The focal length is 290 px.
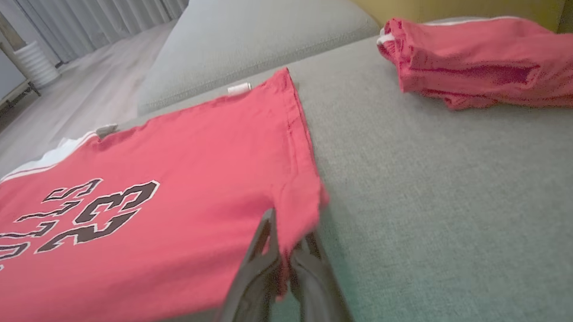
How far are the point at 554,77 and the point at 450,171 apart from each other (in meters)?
0.10

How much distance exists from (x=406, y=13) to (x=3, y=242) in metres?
0.67

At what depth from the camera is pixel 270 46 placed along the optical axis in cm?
59.8

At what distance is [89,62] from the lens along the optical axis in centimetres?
302.1

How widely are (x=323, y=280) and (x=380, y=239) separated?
0.400ft

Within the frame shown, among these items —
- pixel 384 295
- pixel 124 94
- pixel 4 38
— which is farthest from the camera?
pixel 4 38

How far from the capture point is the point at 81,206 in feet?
0.87

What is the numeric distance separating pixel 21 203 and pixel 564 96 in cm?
52.1

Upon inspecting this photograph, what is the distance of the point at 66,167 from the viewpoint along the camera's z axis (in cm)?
34.4

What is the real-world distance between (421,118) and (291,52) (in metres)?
0.39

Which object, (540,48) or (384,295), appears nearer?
(384,295)

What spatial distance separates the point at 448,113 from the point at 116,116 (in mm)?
1714

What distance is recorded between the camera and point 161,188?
25.1 cm

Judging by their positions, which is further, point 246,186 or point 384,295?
point 246,186

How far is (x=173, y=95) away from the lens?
598mm

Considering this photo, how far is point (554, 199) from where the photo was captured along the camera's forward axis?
0.557 ft

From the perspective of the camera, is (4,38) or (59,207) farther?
(4,38)

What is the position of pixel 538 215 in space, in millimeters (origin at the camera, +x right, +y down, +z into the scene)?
(147, 32, 165)

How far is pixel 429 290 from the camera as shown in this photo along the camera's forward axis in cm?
15.2

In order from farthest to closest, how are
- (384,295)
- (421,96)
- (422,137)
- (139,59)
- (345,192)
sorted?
(139,59), (421,96), (422,137), (345,192), (384,295)

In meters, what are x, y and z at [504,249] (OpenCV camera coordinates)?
(0.122, 0.049, 0.157)

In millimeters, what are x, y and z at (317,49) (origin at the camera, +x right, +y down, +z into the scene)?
(59, -213, 584)

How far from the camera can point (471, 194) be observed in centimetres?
18.6
